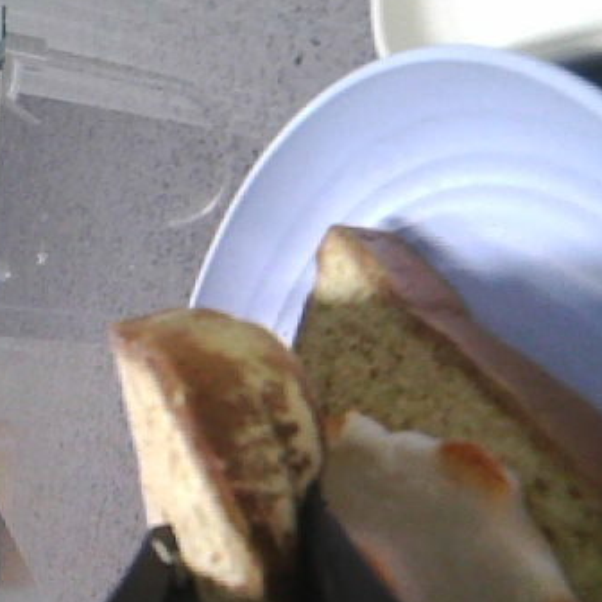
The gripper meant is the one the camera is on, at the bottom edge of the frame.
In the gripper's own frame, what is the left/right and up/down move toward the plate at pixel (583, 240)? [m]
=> 0.058 m to the right, then 0.033 m up
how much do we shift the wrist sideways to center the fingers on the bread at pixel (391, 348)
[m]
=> 0.028 m to the right
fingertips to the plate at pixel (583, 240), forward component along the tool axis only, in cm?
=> 5.4 cm
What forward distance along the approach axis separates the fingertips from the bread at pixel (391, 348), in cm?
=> 6.3 cm
